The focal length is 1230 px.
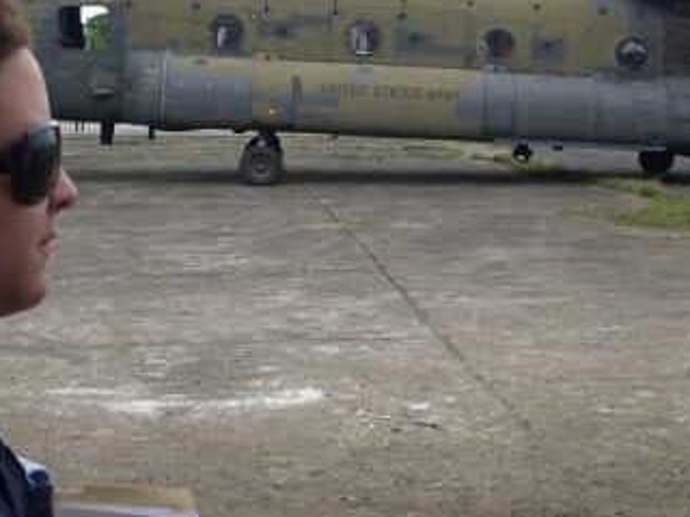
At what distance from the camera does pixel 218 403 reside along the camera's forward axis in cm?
640

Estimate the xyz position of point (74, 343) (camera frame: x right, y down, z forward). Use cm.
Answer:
(-172, 54, 777)

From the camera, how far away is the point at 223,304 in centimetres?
900

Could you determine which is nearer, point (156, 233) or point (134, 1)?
point (156, 233)

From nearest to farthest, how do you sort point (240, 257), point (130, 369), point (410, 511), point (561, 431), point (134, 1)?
point (410, 511)
point (561, 431)
point (130, 369)
point (240, 257)
point (134, 1)

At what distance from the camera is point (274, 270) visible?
10.5m

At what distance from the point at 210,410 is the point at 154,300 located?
118 inches

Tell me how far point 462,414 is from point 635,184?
12.1 m

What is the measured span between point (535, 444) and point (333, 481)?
1068 millimetres

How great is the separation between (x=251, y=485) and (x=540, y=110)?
12.7 m

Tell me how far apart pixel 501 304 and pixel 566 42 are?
9.30 meters

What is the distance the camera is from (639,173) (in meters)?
19.9

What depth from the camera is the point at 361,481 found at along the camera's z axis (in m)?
5.27

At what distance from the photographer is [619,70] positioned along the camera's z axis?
689 inches

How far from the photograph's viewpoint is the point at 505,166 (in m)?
20.7

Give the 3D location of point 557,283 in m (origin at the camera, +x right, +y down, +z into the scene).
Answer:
(1.72, 0.20, 9.93)

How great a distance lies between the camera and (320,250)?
11.6m

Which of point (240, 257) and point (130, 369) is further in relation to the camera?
point (240, 257)

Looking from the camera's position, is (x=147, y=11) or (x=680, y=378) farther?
(x=147, y=11)

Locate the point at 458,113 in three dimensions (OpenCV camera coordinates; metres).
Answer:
(1.56, -2.01, 17.04)

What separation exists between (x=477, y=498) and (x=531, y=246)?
7.09m

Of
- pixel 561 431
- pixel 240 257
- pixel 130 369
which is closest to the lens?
pixel 561 431

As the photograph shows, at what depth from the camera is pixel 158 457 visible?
5.56 metres
